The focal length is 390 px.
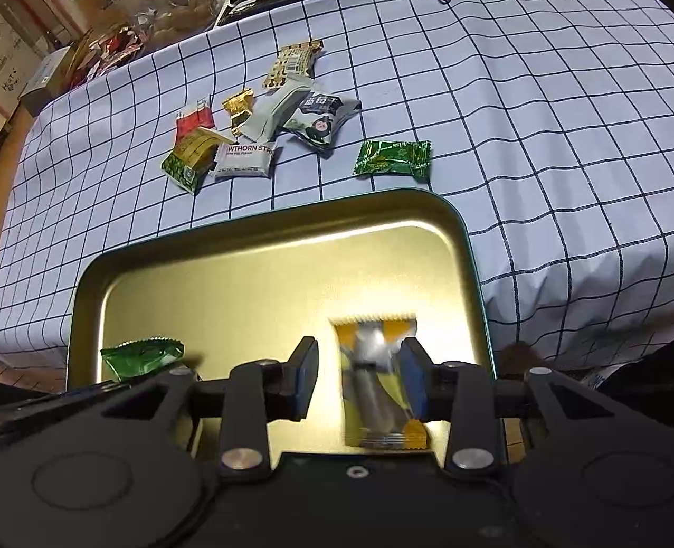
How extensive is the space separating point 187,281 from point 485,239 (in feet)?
0.700

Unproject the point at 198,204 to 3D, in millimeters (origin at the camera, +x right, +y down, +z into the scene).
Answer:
(-123, -60, 329)

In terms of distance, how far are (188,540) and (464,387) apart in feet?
0.210

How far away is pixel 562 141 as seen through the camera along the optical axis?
246 millimetres

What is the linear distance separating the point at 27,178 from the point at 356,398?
0.579m

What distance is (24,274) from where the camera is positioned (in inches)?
15.50

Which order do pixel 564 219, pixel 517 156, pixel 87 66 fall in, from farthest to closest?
pixel 87 66
pixel 517 156
pixel 564 219

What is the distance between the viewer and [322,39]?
374 millimetres

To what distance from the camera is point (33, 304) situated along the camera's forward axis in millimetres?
362

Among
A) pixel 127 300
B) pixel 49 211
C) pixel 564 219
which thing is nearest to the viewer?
pixel 564 219

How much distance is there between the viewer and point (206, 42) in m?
0.389

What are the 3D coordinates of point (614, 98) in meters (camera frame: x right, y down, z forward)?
(0.231, -0.145, 0.245)

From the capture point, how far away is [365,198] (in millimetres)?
241

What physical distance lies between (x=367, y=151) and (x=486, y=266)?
0.406 ft

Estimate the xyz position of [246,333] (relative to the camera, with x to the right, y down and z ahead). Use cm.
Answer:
(-6.0, 4.0, 25.5)

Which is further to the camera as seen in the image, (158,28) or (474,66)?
(158,28)

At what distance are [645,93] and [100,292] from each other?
1.647 feet

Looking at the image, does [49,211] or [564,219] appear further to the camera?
[49,211]

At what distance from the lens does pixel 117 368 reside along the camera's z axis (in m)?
0.237

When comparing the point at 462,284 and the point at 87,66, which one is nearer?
the point at 462,284

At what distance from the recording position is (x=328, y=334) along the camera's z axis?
24.1 cm

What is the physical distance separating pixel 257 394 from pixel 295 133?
26.5 cm

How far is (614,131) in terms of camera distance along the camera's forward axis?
0.771ft
